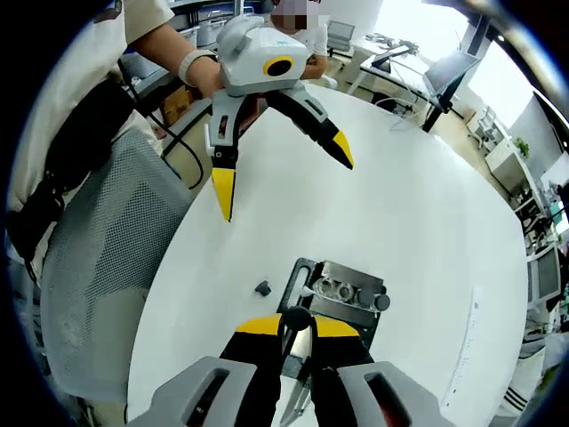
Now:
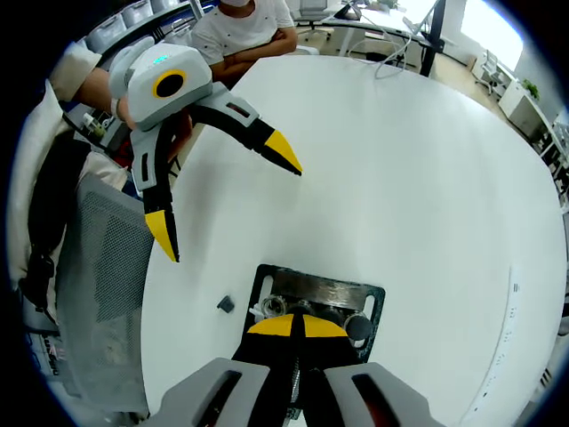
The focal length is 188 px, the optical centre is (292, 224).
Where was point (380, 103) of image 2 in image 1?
[394, 152]
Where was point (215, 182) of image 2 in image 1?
[260, 182]
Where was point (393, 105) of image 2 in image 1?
[402, 156]
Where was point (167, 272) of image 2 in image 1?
[196, 252]
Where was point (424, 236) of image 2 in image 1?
[414, 255]
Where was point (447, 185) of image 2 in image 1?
[433, 223]
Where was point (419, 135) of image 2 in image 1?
[418, 183]
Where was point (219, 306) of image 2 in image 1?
[256, 289]
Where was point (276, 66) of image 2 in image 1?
[313, 94]
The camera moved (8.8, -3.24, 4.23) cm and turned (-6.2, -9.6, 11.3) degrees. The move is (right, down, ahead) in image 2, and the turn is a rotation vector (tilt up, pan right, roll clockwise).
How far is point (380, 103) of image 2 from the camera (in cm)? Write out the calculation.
Match in image 1: (394, 152)
Lens distortion: too large to triangulate
Estimated depth ≈ 25.1 cm
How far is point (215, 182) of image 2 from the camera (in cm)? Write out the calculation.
Match in image 1: (260, 182)
Lens distortion: too large to triangulate
Estimated depth ≈ 24.1 cm
